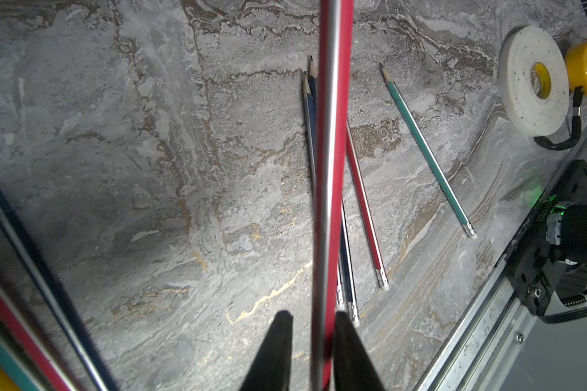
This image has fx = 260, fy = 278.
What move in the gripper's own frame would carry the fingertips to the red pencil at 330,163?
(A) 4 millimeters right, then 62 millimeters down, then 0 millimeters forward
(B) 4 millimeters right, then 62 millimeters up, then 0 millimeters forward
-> (B) 4 millimeters right, then 62 millimeters up, then 0 millimeters forward
